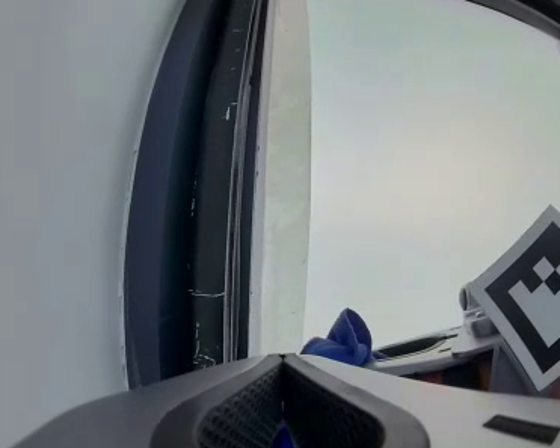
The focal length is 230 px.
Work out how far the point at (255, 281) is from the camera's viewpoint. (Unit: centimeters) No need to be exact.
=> 24 cm
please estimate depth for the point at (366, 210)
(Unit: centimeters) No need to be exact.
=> 27 cm
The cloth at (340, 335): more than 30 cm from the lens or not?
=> Nope
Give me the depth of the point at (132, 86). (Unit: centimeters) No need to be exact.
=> 16 cm
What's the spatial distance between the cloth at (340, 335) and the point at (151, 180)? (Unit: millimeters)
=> 192 mm
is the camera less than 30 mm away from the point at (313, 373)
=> Nope
